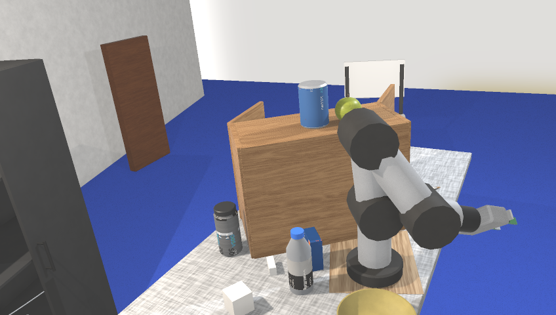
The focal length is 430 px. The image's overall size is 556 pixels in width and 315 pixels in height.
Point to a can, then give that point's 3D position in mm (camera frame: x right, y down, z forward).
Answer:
[313, 104], at (88, -132, 1072)

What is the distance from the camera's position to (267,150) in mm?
1036

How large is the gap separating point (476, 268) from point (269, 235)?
1.551 metres

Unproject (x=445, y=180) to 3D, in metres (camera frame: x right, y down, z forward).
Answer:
(0.562, 0.076, 1.455)

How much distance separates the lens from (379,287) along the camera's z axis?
3.255 feet

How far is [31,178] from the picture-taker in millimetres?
1474

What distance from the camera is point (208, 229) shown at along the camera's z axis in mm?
2792

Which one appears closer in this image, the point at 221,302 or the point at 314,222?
the point at 221,302

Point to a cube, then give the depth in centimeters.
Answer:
(238,298), 93.3 centimeters

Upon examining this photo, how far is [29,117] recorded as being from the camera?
4.804ft

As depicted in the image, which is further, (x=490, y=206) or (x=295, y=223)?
(x=295, y=223)

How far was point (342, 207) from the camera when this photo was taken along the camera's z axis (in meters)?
1.139

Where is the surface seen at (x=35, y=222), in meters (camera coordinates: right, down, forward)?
(-0.835, 0.225, 1.495)

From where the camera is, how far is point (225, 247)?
3.754 feet

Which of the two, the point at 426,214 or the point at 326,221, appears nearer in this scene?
the point at 426,214

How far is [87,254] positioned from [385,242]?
1.296 metres

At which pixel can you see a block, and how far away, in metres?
(271, 266), 1.071 metres

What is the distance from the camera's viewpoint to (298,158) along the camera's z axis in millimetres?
1061

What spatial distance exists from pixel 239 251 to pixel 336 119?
1.435 ft

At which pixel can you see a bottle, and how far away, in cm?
[299,263], 96.3 cm

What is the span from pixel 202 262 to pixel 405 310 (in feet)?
1.729
